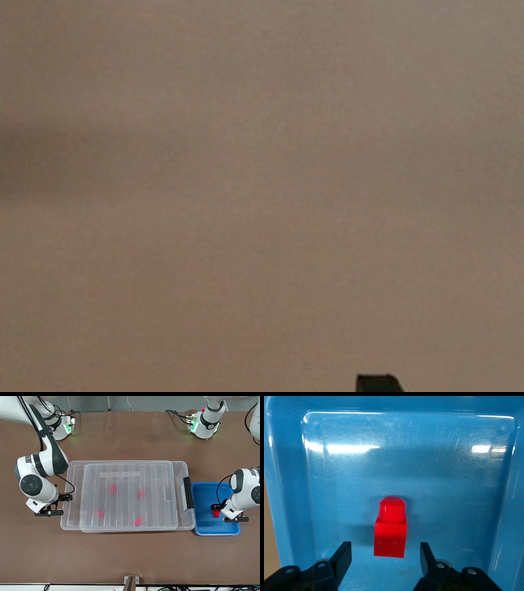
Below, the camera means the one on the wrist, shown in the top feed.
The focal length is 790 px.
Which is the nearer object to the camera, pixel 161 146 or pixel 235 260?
pixel 161 146

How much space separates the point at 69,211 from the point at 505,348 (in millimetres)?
223

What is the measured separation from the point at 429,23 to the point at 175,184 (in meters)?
0.125

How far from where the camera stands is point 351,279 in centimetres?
36.7

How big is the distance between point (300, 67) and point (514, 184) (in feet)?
0.388

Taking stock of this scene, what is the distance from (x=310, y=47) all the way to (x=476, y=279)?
0.467ft

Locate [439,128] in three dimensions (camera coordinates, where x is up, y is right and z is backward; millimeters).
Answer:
(30, 76, -348)

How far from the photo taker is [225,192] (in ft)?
1.096

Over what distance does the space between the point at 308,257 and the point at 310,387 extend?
2.68 inches

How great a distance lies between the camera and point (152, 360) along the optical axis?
1.173 ft

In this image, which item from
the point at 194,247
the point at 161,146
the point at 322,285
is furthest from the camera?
the point at 322,285

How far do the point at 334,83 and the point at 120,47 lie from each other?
0.297 feet

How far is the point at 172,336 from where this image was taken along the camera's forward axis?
0.355m

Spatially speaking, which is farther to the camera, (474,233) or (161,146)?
(474,233)

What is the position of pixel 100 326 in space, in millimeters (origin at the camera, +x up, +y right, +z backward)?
(-56, -71, -344)

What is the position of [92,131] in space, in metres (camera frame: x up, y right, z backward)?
(0.026, -0.068, -0.309)

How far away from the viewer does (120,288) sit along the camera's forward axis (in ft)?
1.113

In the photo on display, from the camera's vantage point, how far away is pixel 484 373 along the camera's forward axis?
0.406 m

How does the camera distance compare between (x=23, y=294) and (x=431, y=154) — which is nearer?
(x=23, y=294)

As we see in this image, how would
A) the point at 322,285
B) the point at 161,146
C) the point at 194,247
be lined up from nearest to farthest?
the point at 161,146
the point at 194,247
the point at 322,285

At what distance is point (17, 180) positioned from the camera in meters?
0.309

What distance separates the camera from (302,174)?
13.38 inches

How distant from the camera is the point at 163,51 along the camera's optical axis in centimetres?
30.3
